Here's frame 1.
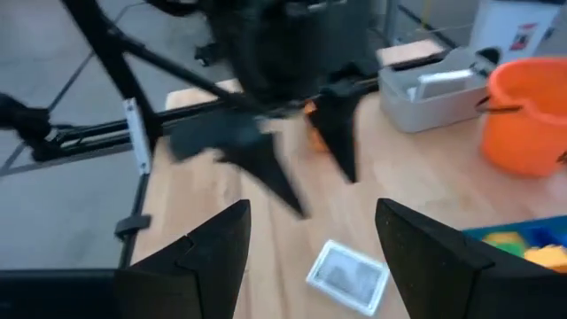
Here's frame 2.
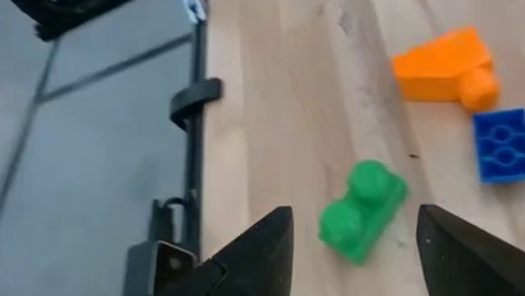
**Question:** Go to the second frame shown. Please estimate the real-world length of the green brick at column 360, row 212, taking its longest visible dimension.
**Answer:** 6.2 cm.

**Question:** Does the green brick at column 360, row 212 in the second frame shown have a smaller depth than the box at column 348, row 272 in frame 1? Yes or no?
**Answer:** Yes.

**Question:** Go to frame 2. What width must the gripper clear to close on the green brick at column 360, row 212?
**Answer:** 3.6 cm.

